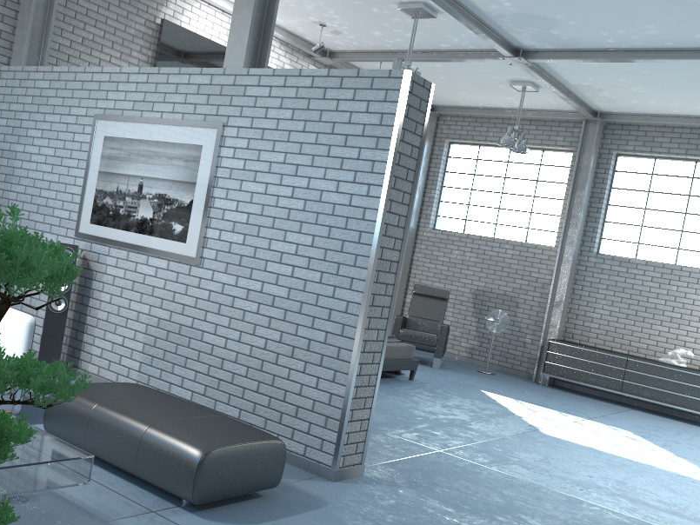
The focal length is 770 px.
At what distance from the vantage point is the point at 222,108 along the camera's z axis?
547 centimetres

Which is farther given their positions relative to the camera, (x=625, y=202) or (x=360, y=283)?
(x=625, y=202)

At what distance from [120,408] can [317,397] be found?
1213 mm

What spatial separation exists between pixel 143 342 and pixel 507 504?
2.85 m

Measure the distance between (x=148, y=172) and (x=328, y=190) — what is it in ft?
5.66

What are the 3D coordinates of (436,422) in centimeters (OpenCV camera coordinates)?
(78, 146, 695)

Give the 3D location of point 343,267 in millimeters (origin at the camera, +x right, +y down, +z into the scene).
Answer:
(-37, 30, 4727)

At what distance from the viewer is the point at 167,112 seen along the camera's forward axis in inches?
229

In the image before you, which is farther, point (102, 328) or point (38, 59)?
point (38, 59)

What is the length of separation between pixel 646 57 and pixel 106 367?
20.0ft

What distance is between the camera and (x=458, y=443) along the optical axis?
626 centimetres

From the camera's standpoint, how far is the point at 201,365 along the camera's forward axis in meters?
5.36

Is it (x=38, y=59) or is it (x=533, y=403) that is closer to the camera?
(x=38, y=59)

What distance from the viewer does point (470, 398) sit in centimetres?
868

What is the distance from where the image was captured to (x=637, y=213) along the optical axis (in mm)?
11093

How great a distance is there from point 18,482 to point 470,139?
34.0 ft

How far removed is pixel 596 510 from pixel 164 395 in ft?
9.49

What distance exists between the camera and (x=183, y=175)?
18.5ft

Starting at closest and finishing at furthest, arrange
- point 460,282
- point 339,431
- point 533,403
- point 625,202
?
1. point 339,431
2. point 533,403
3. point 625,202
4. point 460,282

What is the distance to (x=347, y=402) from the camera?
4.61 meters

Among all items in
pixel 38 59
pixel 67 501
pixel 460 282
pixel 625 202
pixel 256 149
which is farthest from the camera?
pixel 460 282

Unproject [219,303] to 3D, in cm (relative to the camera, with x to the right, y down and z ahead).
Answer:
(-90, 29, 531)

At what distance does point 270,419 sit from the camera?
16.2 feet
